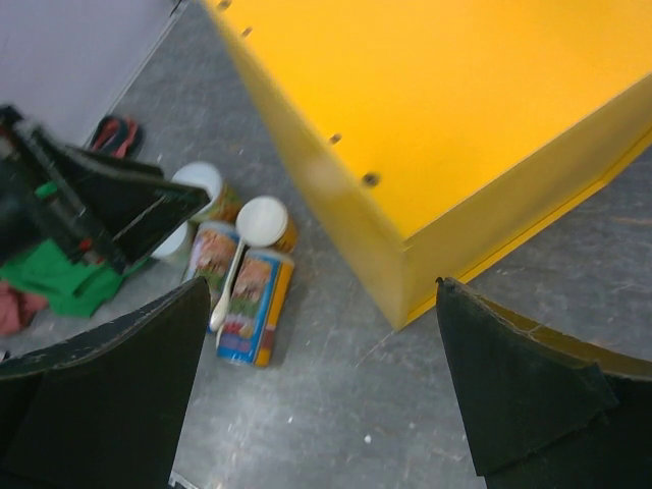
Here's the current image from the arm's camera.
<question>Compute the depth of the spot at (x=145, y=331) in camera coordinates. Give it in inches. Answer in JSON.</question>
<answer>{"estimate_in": 3.9}</answer>
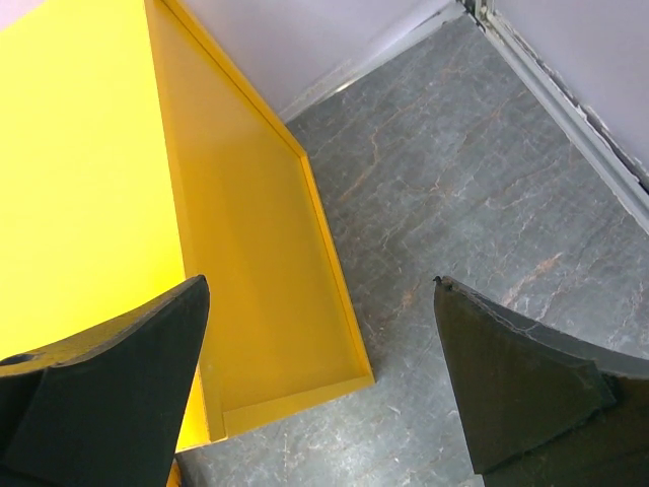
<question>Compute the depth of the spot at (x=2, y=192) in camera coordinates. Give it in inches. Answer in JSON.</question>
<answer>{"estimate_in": 10.6}</answer>
